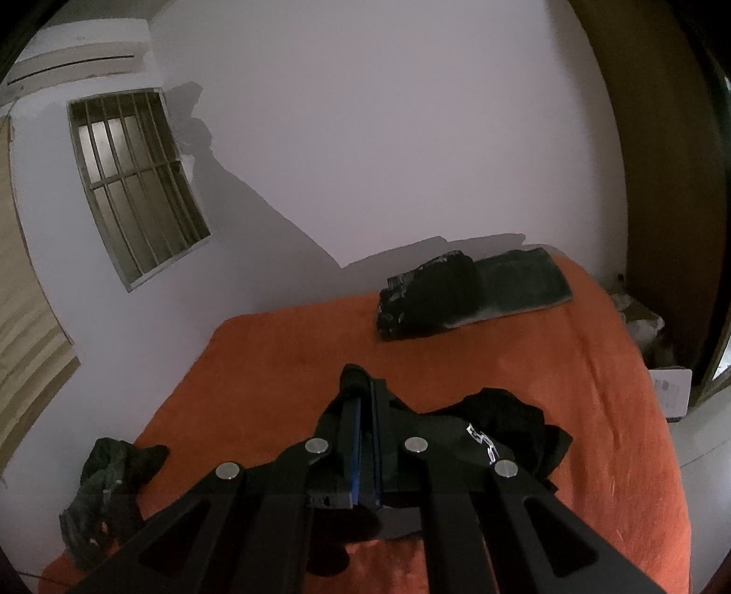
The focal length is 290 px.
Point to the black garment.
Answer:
[506,426]

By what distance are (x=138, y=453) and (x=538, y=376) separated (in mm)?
1058

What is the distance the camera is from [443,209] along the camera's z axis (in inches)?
38.49

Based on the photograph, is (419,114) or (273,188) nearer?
(419,114)

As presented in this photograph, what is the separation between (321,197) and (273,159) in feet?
0.853

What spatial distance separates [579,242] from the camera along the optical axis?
34.26 inches

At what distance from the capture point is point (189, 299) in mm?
1114

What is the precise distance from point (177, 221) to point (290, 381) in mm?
952

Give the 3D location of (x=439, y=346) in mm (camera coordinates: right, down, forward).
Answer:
(178, 117, 669)

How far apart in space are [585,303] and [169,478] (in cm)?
118.3

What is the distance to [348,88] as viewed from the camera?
828mm

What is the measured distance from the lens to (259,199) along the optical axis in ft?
3.676

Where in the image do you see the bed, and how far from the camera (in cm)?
[281,351], 88.9 cm

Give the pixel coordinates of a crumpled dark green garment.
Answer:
(108, 483)

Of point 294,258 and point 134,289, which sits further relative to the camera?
point 294,258

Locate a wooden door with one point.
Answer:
(666, 183)

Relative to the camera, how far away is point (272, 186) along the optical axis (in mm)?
1083

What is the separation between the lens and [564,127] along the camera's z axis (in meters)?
0.694

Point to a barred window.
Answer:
[131,192]

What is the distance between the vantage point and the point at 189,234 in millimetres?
1162

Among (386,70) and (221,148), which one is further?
(221,148)

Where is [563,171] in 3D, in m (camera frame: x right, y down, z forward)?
(0.694, -0.454, 0.773)
